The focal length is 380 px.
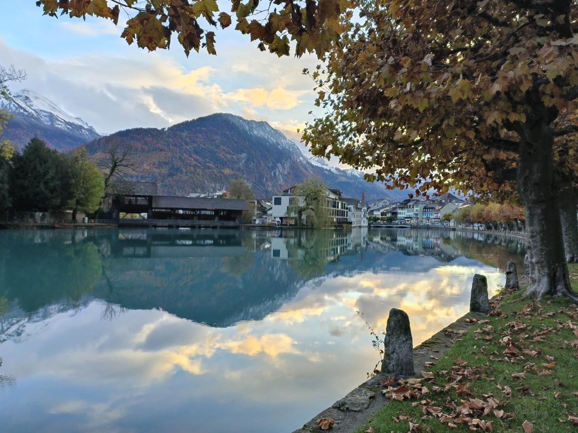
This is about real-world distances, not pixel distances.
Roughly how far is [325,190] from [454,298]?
5935cm

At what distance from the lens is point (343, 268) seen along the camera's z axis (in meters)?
19.8

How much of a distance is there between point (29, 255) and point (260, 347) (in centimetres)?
1891

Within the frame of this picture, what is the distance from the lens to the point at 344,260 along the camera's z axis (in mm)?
23935

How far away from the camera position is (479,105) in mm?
6759

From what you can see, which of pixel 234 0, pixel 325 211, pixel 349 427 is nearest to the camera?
pixel 234 0

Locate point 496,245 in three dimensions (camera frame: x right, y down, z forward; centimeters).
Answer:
(2131, 303, 3849)

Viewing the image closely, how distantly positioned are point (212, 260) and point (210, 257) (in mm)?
1524

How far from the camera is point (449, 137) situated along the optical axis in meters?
5.70

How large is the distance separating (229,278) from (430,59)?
1370cm

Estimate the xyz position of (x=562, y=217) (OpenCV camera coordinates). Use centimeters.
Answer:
(1135, 4, 1544)

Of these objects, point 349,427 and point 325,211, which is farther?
point 325,211

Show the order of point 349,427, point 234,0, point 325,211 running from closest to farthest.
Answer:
point 234,0 → point 349,427 → point 325,211

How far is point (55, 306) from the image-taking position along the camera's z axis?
10.9 m

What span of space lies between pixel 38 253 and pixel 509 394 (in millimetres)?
25151

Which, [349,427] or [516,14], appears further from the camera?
[516,14]

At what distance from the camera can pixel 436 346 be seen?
238 inches

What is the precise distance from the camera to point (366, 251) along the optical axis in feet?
101

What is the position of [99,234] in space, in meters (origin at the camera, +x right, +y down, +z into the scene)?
(-20.39, 1.96, 40.94)

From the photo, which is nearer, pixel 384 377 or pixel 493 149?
pixel 384 377

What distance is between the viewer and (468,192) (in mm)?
14782

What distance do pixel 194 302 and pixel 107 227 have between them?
50124mm

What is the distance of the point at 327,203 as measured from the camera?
74.2 meters
